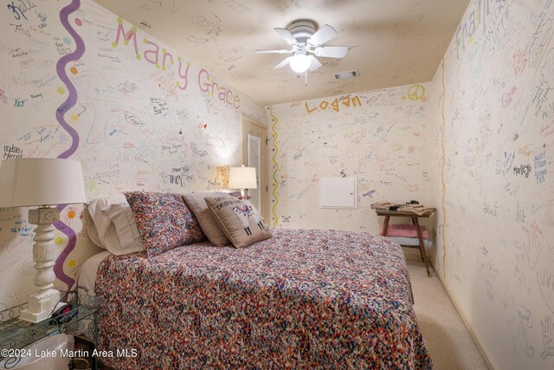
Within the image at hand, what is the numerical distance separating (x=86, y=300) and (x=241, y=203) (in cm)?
118

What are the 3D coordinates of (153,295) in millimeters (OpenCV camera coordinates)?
(-653, 582, 1438)

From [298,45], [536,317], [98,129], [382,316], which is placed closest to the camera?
[382,316]

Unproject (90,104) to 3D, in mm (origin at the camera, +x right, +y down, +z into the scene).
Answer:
(-1318, -569, 1920)

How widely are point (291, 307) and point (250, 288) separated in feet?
0.69

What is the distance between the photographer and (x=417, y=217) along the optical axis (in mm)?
3527

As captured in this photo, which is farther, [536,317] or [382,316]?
[536,317]

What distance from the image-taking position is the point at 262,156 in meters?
4.36

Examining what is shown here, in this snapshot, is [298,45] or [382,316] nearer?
[382,316]

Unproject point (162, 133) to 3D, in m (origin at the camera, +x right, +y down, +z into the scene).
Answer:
(-1.06, -0.48, 2.52)

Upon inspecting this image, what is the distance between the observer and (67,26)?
5.89ft

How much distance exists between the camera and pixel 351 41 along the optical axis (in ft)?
8.33

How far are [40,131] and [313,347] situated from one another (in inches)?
75.7

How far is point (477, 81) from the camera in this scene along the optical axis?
1.89 m

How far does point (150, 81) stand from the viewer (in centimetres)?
240

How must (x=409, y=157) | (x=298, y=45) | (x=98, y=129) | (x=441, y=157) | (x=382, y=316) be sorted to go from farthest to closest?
1. (x=409, y=157)
2. (x=441, y=157)
3. (x=298, y=45)
4. (x=98, y=129)
5. (x=382, y=316)

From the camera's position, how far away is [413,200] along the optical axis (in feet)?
12.3

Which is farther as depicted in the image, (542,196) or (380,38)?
(380,38)

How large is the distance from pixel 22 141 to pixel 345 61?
112 inches

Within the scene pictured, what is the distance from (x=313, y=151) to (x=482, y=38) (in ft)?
8.68

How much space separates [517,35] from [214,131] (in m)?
2.72

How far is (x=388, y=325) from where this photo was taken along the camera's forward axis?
937 mm

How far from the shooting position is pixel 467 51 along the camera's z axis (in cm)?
209
